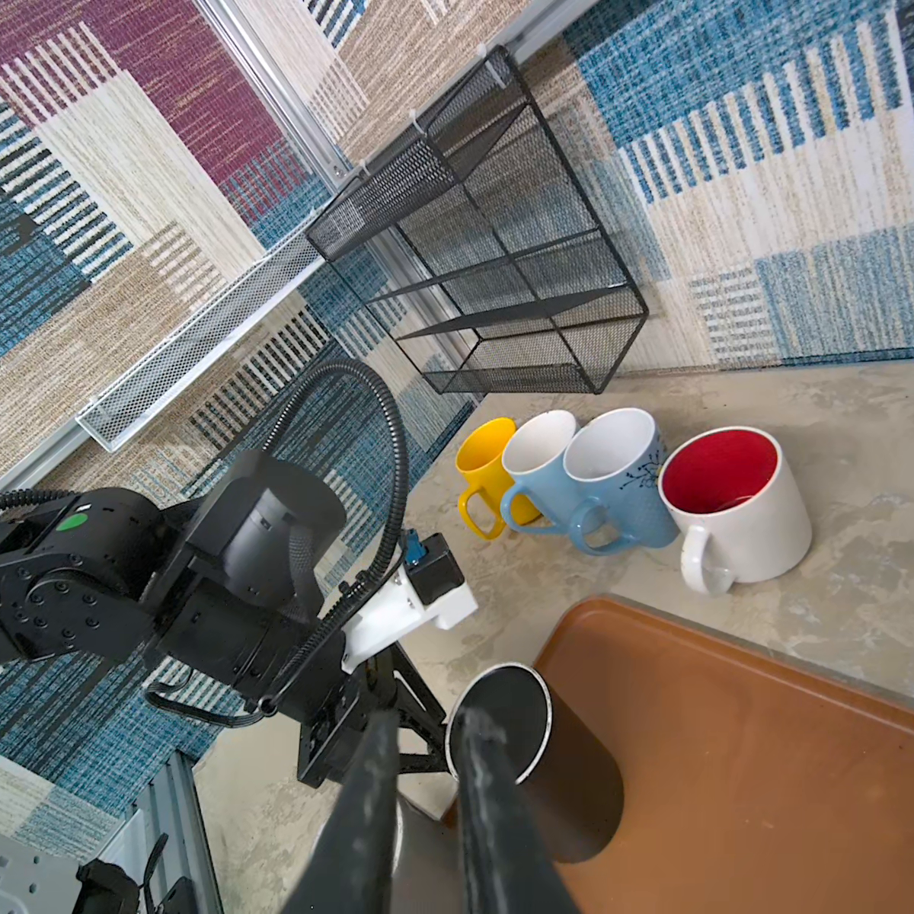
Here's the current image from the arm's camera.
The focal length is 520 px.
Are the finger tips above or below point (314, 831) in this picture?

Above

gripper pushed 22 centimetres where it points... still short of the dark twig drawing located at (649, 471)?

Yes

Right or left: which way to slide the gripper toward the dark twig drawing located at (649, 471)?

Right

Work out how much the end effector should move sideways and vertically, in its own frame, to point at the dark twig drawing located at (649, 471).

18.1 centimetres right, then 11.2 centimetres down

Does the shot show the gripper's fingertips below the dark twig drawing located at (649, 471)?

Yes

